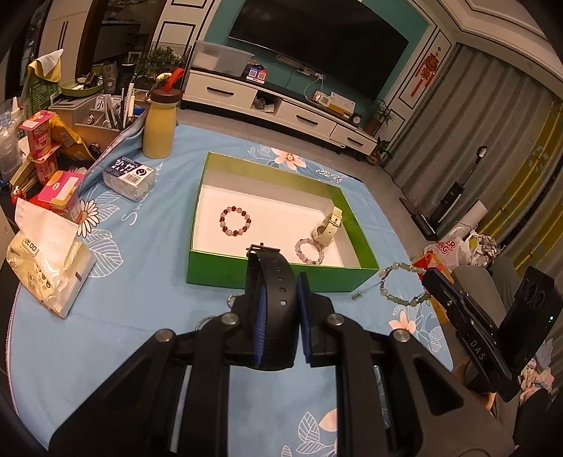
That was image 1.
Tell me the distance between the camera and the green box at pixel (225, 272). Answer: 238 mm.
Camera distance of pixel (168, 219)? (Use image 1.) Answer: 299 mm.
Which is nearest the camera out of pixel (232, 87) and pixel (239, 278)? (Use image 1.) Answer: Pixel (239, 278).
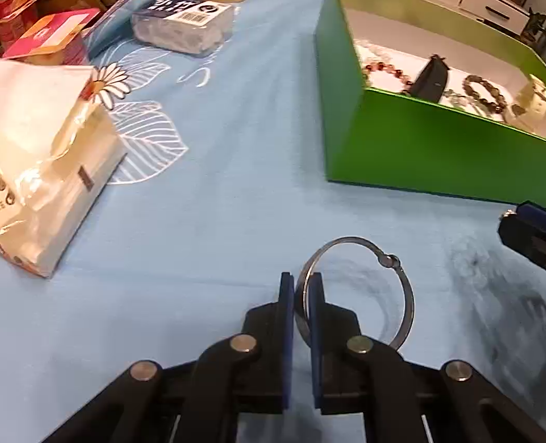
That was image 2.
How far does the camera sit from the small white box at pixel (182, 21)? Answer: 227 mm.
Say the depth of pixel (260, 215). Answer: 180 mm.
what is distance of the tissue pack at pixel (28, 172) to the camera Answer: 119 mm.
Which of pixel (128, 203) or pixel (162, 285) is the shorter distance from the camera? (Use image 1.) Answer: Pixel (162, 285).
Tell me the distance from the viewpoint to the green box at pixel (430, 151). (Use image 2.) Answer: 166 mm.
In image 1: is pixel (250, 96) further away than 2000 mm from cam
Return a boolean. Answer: False
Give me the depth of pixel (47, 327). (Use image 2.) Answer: 130 mm.
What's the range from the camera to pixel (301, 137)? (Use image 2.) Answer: 214 mm.
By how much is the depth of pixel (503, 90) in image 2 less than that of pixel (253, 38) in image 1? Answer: 1066 mm.
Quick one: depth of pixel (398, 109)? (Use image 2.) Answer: 142 mm.
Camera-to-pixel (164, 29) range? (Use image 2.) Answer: 237 mm.
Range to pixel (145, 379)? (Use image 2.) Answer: 68 mm.
